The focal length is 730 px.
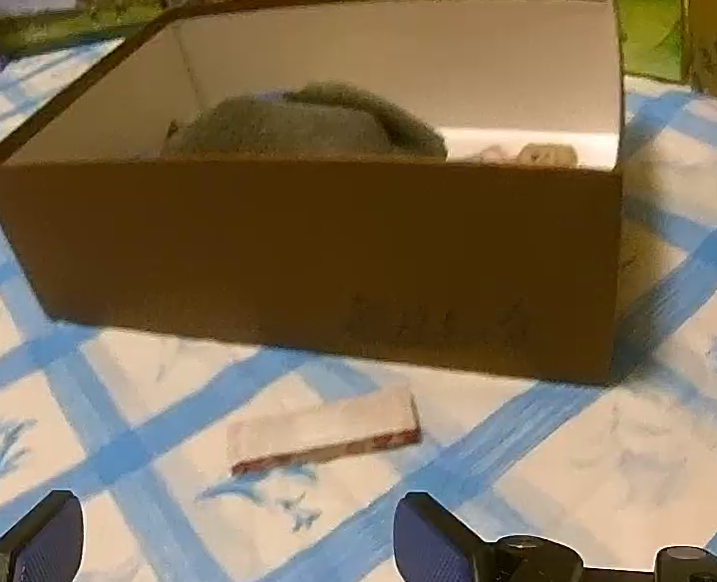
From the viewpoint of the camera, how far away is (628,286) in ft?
1.281

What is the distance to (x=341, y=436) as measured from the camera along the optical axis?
0.334 metres

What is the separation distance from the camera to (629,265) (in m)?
0.404

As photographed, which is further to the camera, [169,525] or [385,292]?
[385,292]

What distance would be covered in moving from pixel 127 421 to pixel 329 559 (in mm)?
141

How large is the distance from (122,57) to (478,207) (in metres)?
0.328

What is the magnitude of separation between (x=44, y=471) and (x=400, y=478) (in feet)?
0.598

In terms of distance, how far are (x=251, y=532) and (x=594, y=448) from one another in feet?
0.509

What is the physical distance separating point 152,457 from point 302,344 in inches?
3.81

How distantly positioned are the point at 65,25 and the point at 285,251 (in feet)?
2.448

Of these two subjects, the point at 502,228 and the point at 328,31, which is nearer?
the point at 502,228

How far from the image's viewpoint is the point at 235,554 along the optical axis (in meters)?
0.301

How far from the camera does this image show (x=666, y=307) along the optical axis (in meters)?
0.373

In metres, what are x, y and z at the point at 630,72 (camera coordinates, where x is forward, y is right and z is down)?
(0.587, 0.235, -0.184)

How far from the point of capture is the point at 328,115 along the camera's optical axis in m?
0.424

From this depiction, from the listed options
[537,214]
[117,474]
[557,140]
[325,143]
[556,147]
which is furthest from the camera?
[557,140]

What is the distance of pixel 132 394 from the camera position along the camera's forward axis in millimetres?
387

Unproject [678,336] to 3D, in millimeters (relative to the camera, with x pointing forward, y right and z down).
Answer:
(357, 165, 21)

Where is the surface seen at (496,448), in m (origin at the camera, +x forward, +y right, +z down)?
(0.325, 0.063, 0.069)

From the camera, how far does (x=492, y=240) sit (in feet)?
1.006

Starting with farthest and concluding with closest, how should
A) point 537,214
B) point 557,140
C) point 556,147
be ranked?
point 557,140, point 556,147, point 537,214

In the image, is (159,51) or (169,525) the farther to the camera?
(159,51)

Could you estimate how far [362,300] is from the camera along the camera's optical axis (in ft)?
1.154
